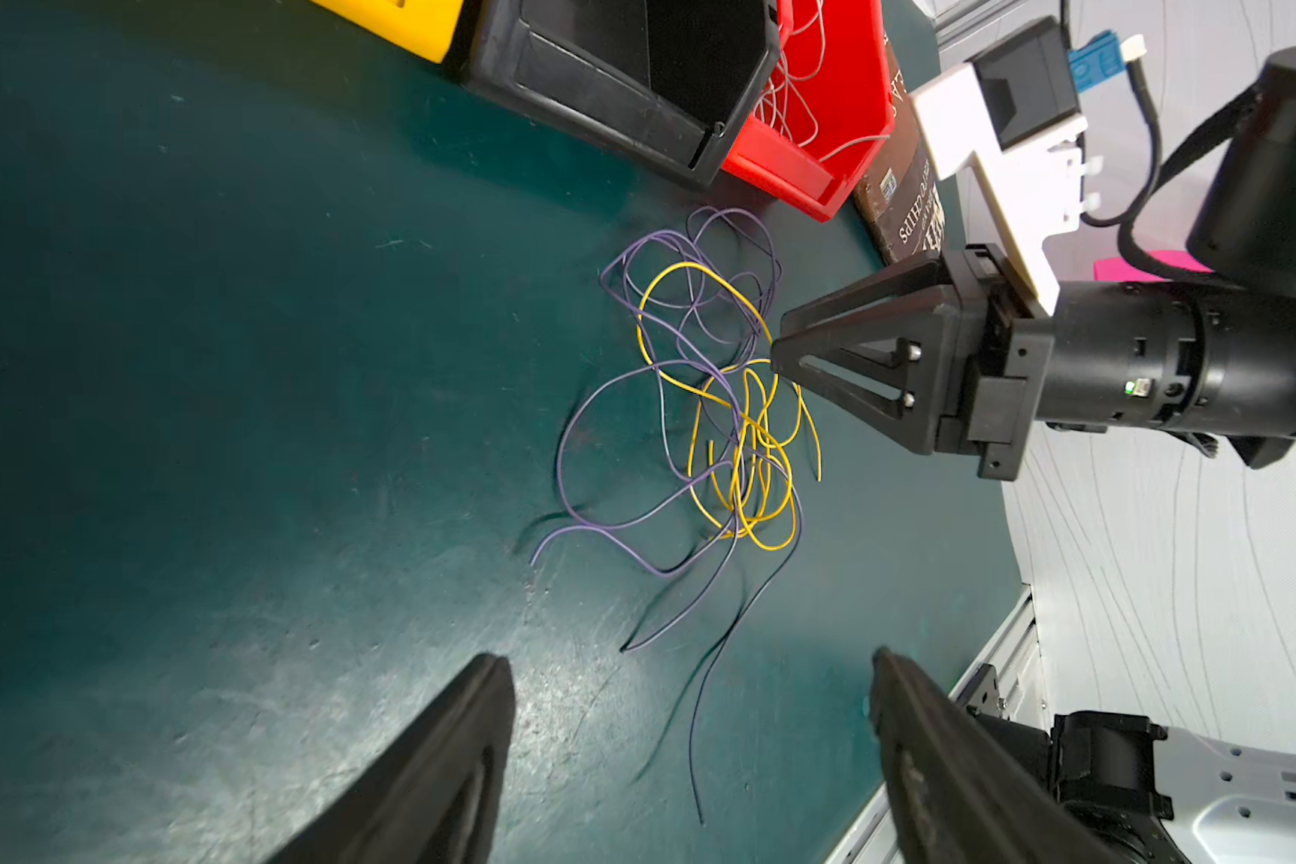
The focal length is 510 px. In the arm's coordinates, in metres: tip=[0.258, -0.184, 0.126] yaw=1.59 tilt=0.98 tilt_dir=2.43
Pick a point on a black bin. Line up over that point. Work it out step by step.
Black bin: at (632, 53)
Going straight down, the gripper lands at: (454, 603)
Offset right in the picture ~ 0.067 m
Offset up in the picture ~ 0.250 m
Picture right, in the arm's axes = (cos(yaw), sin(yaw)) = (cos(1.59), sin(1.59)) = (-0.019, 1.000)
Picture up, in the arm's axes = (-sin(yaw), cos(yaw)) = (-1.000, -0.019)
Move = offset right * picture right + offset up * picture up = 0.067 * (-0.019, 1.000) + 0.250 * (-1.000, -0.019) = (-0.251, 0.062) m
Target = tip + move = (0.258, -0.184) + (-0.251, 0.062) = (0.007, -0.122) m
Length of the move = sqrt((-0.251)**2 + 0.062**2) = 0.259 m
Already lined up (within 0.02 m)? 0.259 >= 0.02, so no
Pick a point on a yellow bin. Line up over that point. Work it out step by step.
Yellow bin: at (401, 1)
Going straight down, the gripper lands at: (454, 603)
Offset right in the picture ~ -0.044 m
Offset up in the picture ~ 0.173 m
Picture right, in the arm's axes = (cos(yaw), sin(yaw)) = (cos(1.59), sin(1.59)) = (-0.019, 1.000)
Picture up, in the arm's axes = (-sin(yaw), cos(yaw)) = (-1.000, -0.019)
Move = offset right * picture right + offset up * picture up = -0.044 * (-0.019, 1.000) + 0.173 * (-1.000, -0.019) = (-0.172, -0.047) m
Target = tip + move = (0.258, -0.184) + (-0.172, -0.047) = (0.086, -0.231) m
Length of the move = sqrt((-0.172)**2 + (-0.047)**2) = 0.178 m
Already lined up (within 0.02 m)? 0.178 >= 0.02, so no
